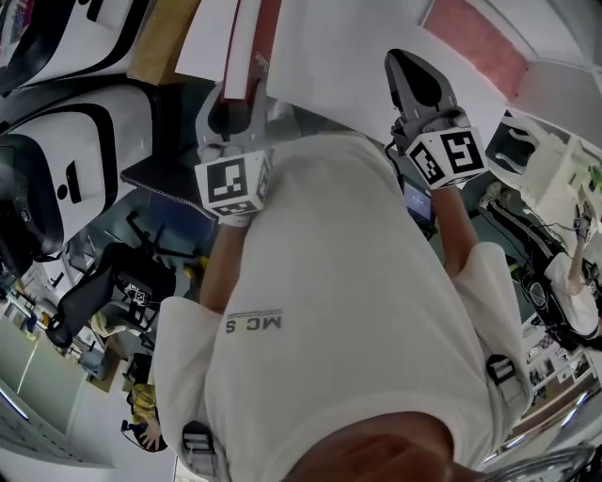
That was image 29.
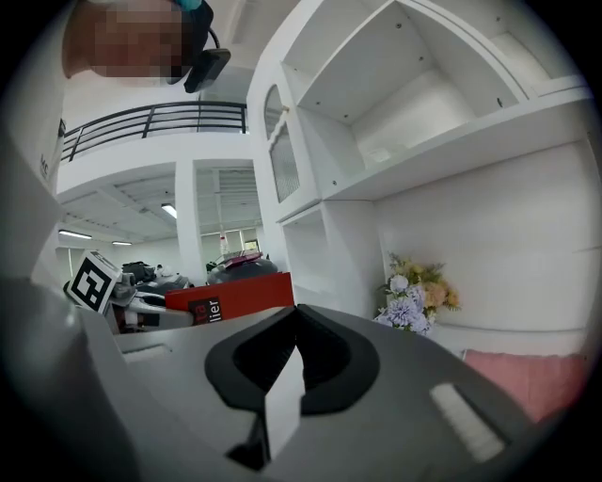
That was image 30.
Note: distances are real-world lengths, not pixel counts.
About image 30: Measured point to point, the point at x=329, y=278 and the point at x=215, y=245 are 4393 millimeters apart.
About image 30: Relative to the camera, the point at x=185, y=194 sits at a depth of 1245 millimeters.
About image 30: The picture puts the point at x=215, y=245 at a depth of 3956 millimeters.
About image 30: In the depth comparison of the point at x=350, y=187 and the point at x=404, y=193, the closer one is the point at x=350, y=187.
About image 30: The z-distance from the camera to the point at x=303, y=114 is 347 millimeters.
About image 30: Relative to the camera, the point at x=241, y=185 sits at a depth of 2413 millimeters.
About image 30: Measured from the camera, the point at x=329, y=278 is 500 millimeters away.
